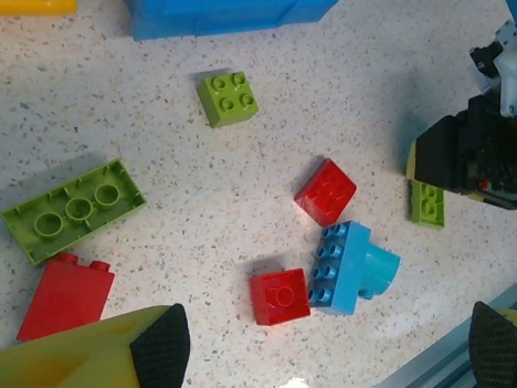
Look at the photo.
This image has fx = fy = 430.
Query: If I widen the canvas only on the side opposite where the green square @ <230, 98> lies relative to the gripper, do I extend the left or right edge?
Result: Right.
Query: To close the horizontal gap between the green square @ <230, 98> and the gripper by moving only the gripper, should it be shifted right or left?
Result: Left.
